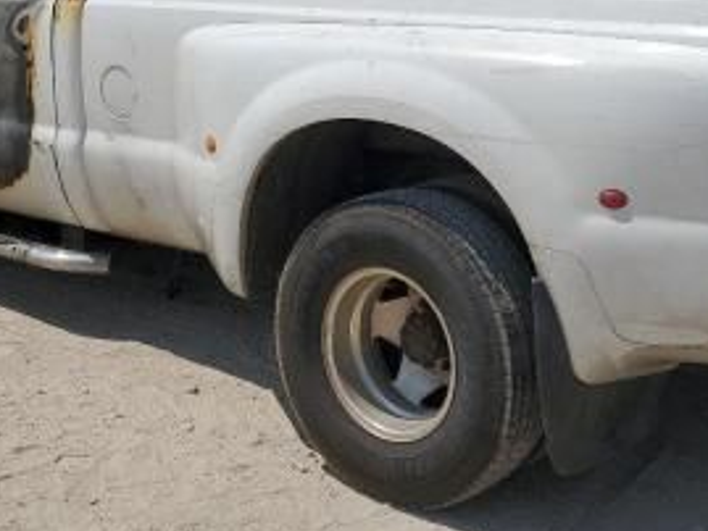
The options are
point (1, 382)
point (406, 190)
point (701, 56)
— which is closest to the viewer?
point (701, 56)

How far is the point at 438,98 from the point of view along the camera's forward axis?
341 centimetres

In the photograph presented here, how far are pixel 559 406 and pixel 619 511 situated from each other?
576 mm

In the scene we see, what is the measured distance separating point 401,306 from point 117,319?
5.94 ft

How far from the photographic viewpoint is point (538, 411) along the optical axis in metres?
3.44

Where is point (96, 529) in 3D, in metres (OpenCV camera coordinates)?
(-0.66, 0.68, 3.71)

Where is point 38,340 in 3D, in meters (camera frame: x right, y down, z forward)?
(-1.12, 0.26, 5.06)

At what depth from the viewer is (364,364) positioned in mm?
3856

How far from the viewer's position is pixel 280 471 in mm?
4035

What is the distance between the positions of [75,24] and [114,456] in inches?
54.7

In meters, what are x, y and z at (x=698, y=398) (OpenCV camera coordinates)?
(1.13, 0.43, 4.51)

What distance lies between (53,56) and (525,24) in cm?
187

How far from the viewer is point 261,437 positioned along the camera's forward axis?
4256 mm

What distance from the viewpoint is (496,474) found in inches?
140

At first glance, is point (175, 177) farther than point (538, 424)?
Yes

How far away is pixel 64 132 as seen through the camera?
180 inches

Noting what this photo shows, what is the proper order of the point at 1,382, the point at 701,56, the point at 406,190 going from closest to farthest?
the point at 701,56, the point at 406,190, the point at 1,382

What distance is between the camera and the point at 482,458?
350 cm

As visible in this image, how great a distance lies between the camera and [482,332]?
3388 mm

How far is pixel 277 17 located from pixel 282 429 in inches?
50.3

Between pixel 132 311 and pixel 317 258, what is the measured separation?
179 centimetres

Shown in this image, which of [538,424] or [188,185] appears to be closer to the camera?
[538,424]

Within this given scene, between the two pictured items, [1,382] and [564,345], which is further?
[1,382]
